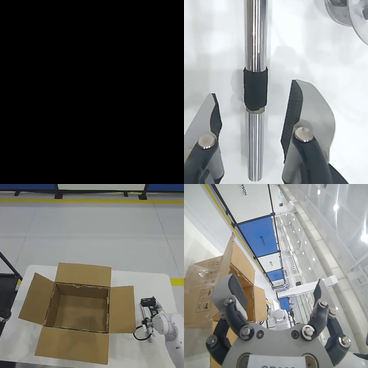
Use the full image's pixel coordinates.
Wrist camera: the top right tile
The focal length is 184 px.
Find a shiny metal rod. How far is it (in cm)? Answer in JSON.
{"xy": [258, 1], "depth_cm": 11.3}
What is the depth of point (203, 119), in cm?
10.1
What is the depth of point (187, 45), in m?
0.138
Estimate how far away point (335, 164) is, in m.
0.194
